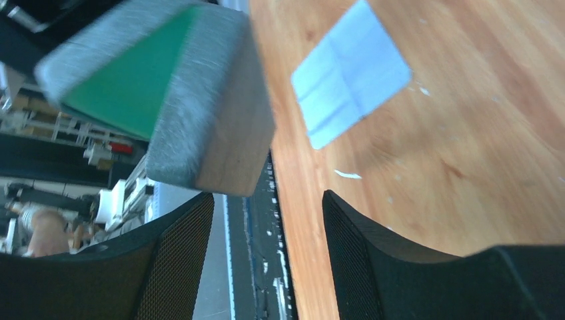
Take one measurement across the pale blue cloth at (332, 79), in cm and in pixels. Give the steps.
Physical size ~ 13.4 cm
Opposite edges: (299, 104), (390, 38)
Apparent size = sqrt((390 - 299)**2 + (104 - 38)**2) = 112 px
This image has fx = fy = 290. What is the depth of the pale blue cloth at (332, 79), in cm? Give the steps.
Distance from the camera = focal length * physical size / apparent size = 290 * 13.4 / 112 = 34.7 cm
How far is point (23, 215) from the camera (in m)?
0.892
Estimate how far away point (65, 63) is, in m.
0.096
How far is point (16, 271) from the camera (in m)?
0.041
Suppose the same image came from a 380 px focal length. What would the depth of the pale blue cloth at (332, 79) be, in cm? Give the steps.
Distance from the camera = focal length * physical size / apparent size = 380 * 13.4 / 112 = 45.5 cm
